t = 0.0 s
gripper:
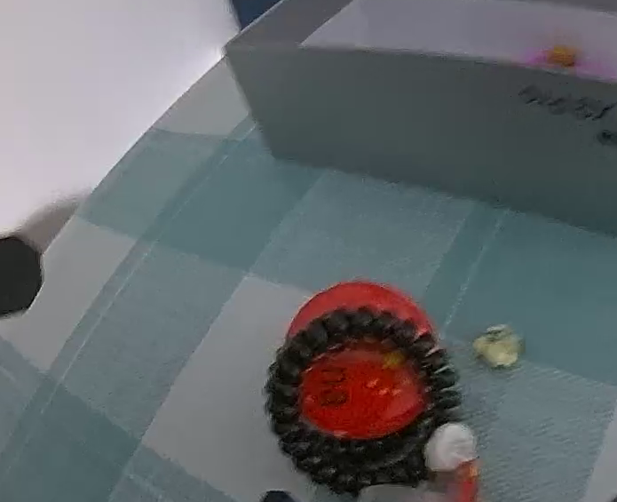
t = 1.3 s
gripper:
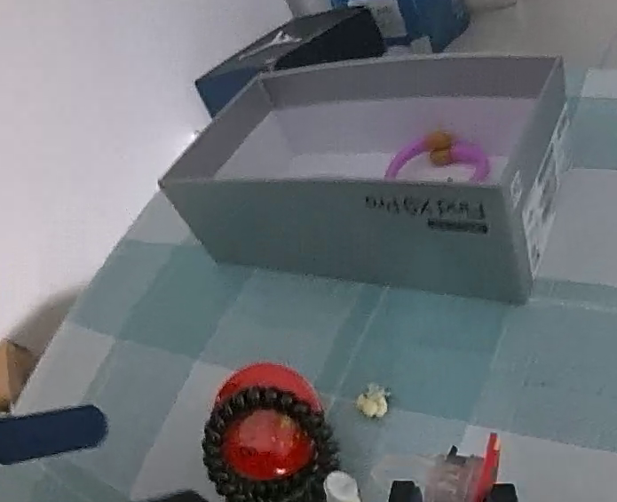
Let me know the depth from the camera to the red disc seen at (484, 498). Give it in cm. 10.4
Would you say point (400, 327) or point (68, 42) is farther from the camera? point (68, 42)
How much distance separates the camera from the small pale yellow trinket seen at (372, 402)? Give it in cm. 20.0
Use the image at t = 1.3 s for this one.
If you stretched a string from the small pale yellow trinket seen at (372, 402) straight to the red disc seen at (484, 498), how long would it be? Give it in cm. 9.7
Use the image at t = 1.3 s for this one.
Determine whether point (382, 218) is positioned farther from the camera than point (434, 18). no
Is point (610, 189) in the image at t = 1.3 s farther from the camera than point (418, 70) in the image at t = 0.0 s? yes
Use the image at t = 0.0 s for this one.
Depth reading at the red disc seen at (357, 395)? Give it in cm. 13.7
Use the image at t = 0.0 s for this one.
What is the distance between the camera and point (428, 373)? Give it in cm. 13.4
